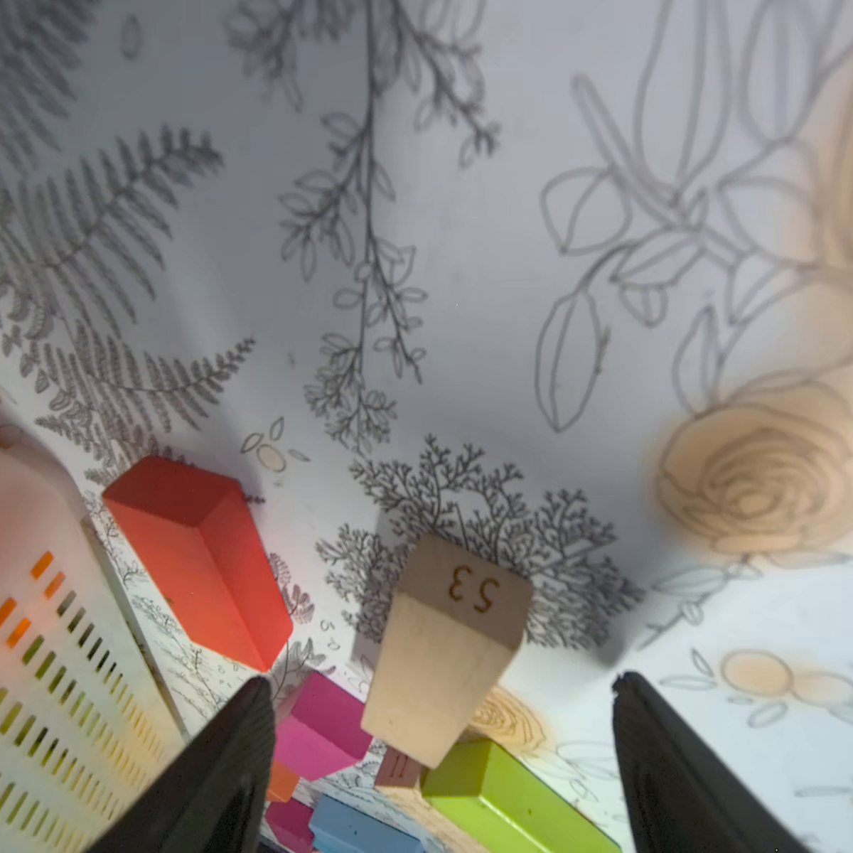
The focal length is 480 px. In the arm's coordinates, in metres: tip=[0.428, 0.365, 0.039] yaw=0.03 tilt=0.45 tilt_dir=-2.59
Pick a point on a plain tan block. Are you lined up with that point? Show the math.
Plain tan block: at (458, 611)
Going straight down, the gripper lands at: (455, 667)
Error right in the picture ~ 0.000 m
Error up in the picture ~ 0.017 m
Picture right, in the arm's axes = (cos(yaw), sin(yaw)) = (cos(0.03), sin(0.03)) = (1.000, 0.030)
Picture up, in the arm's axes = (-sin(yaw), cos(yaw)) = (-0.030, 1.000)
Move = error right * picture right + error up * picture up = 0.000 * (1.000, 0.030) + 0.017 * (-0.030, 1.000) = (-0.001, 0.017) m
New position = tip + move = (0.428, 0.365) + (-0.001, 0.017) = (0.427, 0.382) m
Distance to move = sqrt((-0.001)**2 + 0.017**2) = 0.017 m
Lined up (within 0.02 m)? 0.017 < 0.02, so yes
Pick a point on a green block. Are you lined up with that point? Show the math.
Green block: at (482, 789)
Going straight down, the gripper lands at: (455, 667)
Error right in the picture ~ 0.009 m
Error up in the picture ~ -0.064 m
Picture right, in the arm's axes = (cos(yaw), sin(yaw)) = (cos(0.03), sin(0.03)) = (1.000, 0.030)
Picture up, in the arm's axes = (-sin(yaw), cos(yaw)) = (-0.030, 1.000)
Move = error right * picture right + error up * picture up = 0.009 * (1.000, 0.030) + (-0.064) * (-0.030, 1.000) = (0.011, -0.064) m
New position = tip + move = (0.428, 0.365) + (0.011, -0.064) = (0.439, 0.301) m
Distance to move = sqrt(0.011**2 + (-0.064)**2) = 0.065 m
Lined up (within 0.02 m)? 0.065 >= 0.02, so no
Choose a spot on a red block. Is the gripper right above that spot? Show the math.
Red block: at (178, 507)
Going straight down, the gripper lands at: (455, 667)
Error right in the picture ~ -0.071 m
Error up in the picture ~ 0.015 m
Picture right, in the arm's axes = (cos(yaw), sin(yaw)) = (cos(0.03), sin(0.03)) = (1.000, 0.030)
Picture up, in the arm's axes = (-sin(yaw), cos(yaw)) = (-0.030, 1.000)
Move = error right * picture right + error up * picture up = -0.071 * (1.000, 0.030) + 0.015 * (-0.030, 1.000) = (-0.071, 0.013) m
New position = tip + move = (0.428, 0.365) + (-0.071, 0.013) = (0.357, 0.378) m
Distance to move = sqrt((-0.071)**2 + 0.013**2) = 0.072 m
Lined up (within 0.02 m)? 0.072 >= 0.02, so no
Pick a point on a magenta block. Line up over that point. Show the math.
Magenta block: at (320, 738)
Going straight down, the gripper lands at: (455, 667)
Error right in the picture ~ -0.045 m
Error up in the picture ~ -0.077 m
Picture right, in the arm's axes = (cos(yaw), sin(yaw)) = (cos(0.03), sin(0.03)) = (1.000, 0.030)
Picture up, in the arm's axes = (-sin(yaw), cos(yaw)) = (-0.030, 1.000)
Move = error right * picture right + error up * picture up = -0.045 * (1.000, 0.030) + (-0.077) * (-0.030, 1.000) = (-0.043, -0.078) m
New position = tip + move = (0.428, 0.365) + (-0.043, -0.078) = (0.385, 0.287) m
Distance to move = sqrt((-0.043)**2 + (-0.078)**2) = 0.089 m
Lined up already (within 0.02 m)? 0.089 >= 0.02, so no
